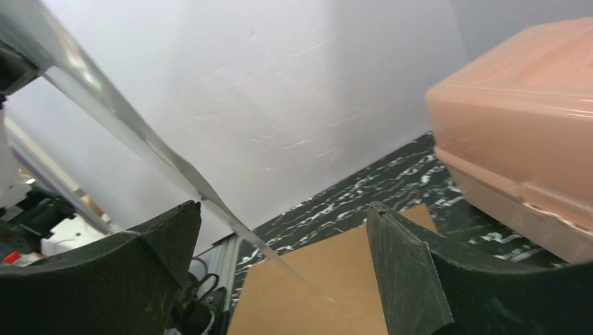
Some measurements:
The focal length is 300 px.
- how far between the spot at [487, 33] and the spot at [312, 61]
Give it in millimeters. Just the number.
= 371
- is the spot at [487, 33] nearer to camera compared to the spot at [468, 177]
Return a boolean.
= false
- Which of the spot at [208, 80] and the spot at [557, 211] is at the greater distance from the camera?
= spot at [208, 80]
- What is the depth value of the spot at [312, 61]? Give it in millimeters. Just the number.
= 706
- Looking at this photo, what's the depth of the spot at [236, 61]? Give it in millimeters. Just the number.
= 692
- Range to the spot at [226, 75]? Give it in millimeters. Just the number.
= 703
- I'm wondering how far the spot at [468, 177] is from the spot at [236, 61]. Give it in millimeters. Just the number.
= 533
